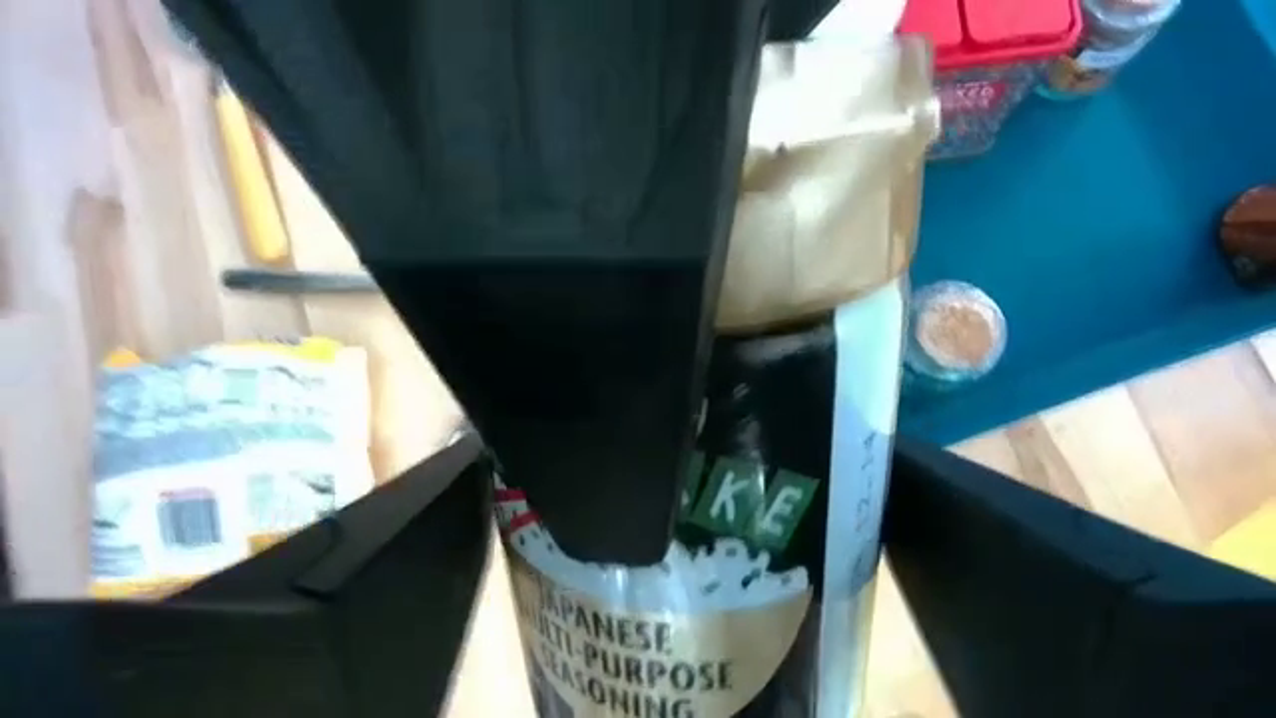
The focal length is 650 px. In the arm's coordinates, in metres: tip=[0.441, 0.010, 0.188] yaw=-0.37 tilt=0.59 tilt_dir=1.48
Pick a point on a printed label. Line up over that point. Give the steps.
Printed label: at (678, 639)
Going straight down, the gripper lands at: (697, 465)
Gap right in the image ~ 0.000 m
Gap up in the image ~ -0.022 m
Image right, in the arm's axes = (cos(yaw), sin(yaw)) = (cos(-0.37), sin(-0.37)) = (0.932, -0.362)
Image up, in the arm's axes = (-sin(yaw), cos(yaw)) = (0.362, 0.932)
Move = gap right * image right + gap up * image up = 0.000 * (0.932, -0.362) + (-0.022) * (0.362, 0.932) = (-0.008, -0.021) m
Target = tip + move = (0.441, 0.010) + (-0.008, -0.021) = (0.433, -0.011) m
Length of the move = sqrt((-0.008)**2 + (-0.021)**2) = 0.022 m
Lined up already (within 0.02 m)? 0.022 >= 0.02, so no
